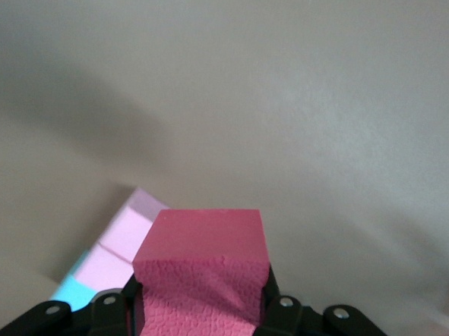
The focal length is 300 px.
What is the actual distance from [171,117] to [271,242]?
22.8 cm

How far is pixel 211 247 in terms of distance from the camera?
13.6 centimetres

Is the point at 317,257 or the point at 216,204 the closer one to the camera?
the point at 216,204

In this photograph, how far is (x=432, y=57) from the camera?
360mm

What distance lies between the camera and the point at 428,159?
1.321ft

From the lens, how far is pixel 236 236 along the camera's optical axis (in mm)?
147

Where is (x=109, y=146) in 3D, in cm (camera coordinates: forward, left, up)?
(37.0, 14.4, 2.8)

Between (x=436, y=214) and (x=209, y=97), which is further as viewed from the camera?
(x=436, y=214)

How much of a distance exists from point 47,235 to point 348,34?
468 mm

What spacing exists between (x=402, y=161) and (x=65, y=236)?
47.7 cm

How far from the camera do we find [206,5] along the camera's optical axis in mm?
328

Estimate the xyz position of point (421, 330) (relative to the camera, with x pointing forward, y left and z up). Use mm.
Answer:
(505, -343, -284)

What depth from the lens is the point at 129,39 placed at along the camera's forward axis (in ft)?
1.09

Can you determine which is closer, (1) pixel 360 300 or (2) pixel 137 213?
(2) pixel 137 213

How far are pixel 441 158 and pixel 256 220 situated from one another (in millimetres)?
370

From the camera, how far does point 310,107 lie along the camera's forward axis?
0.37 m

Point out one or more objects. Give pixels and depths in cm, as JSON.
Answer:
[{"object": "red block", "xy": [202, 265], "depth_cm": 12.6}]

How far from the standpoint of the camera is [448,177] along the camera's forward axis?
0.41 metres
